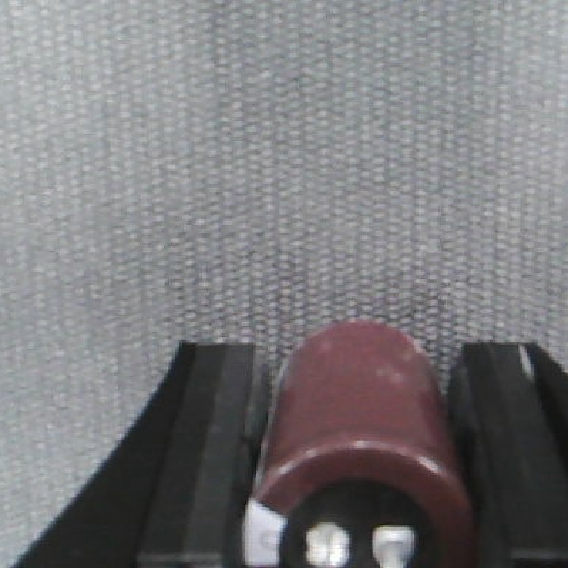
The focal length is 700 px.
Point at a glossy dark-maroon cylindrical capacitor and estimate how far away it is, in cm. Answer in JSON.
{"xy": [359, 490], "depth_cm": 8.4}
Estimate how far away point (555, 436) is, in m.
0.090
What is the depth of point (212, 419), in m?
0.090
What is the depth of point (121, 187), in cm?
12.9
